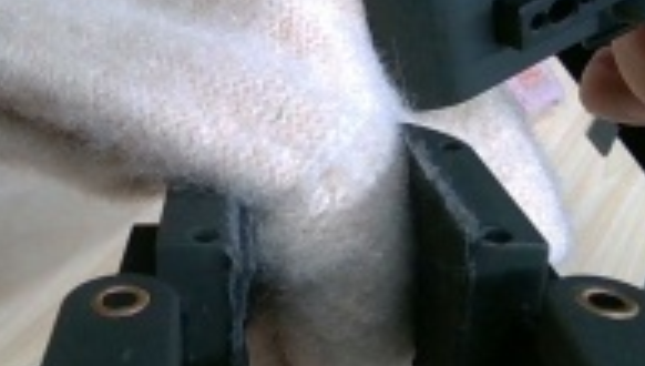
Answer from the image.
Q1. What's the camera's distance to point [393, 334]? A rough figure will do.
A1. 94 mm.

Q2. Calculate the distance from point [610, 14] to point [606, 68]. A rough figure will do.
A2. 88 mm.

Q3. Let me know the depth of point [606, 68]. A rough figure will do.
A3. 210 mm.

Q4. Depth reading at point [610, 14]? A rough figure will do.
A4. 127 mm.

